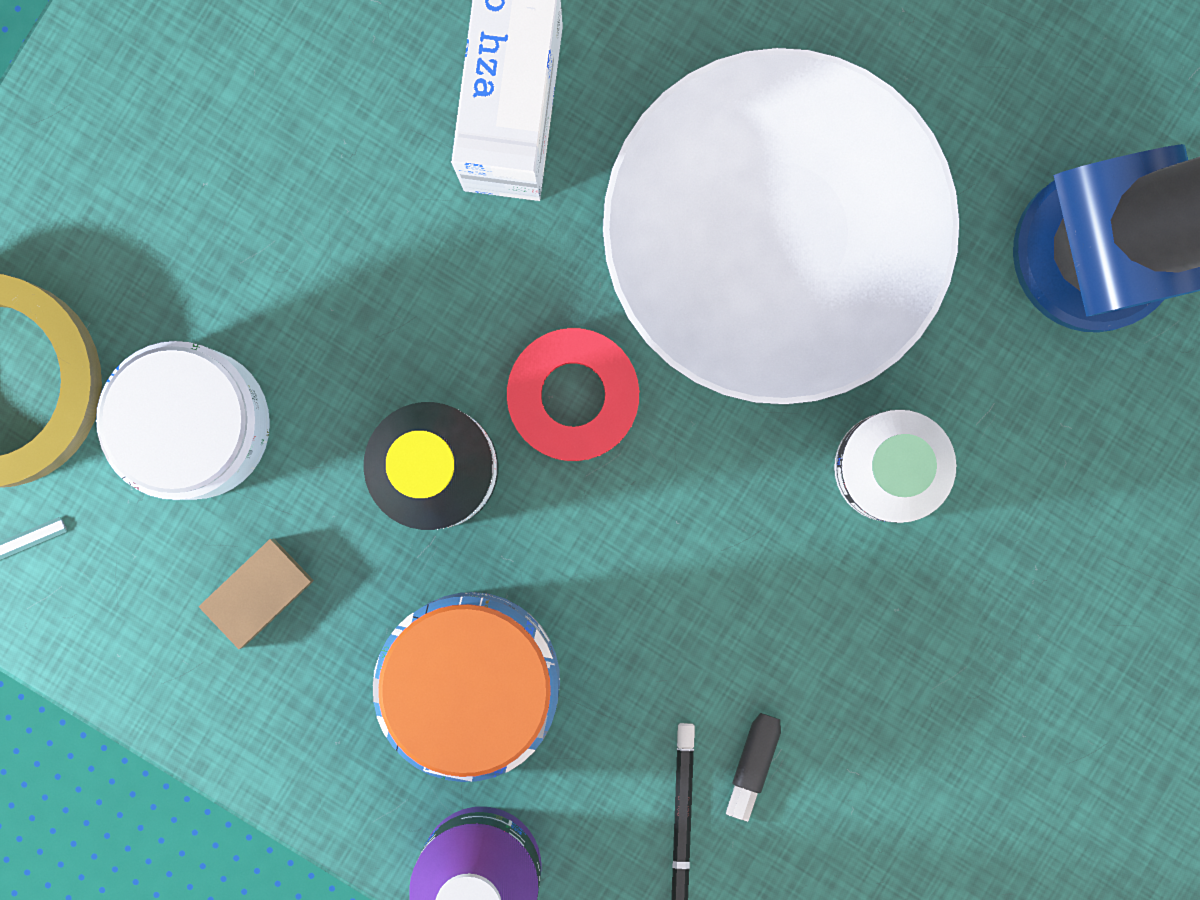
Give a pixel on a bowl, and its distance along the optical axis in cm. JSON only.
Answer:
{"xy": [781, 226], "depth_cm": 216.2}

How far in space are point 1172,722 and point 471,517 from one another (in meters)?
0.364

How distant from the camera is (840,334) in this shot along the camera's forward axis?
214.9 centimetres

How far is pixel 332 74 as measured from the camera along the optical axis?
2166mm

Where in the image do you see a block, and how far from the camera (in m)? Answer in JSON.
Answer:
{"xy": [256, 593], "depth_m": 2.136}

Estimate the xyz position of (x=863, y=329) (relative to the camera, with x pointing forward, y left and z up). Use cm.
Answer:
(214.5, -13.0, 6.0)

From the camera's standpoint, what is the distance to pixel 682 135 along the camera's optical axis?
7.033 feet

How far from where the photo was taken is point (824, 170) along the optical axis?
2.161 meters

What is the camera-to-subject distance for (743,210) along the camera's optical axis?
2.162m

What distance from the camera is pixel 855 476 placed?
2075mm

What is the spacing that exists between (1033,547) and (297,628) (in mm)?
369

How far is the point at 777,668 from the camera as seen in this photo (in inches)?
85.17

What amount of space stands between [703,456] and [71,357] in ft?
1.040

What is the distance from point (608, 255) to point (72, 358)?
266 mm

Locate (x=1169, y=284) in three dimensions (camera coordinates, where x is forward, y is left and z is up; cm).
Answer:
(196.4, -25.8, 7.5)

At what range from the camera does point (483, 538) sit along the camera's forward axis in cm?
216.4

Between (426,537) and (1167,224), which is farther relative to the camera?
(426,537)

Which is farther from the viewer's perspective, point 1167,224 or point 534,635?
point 534,635
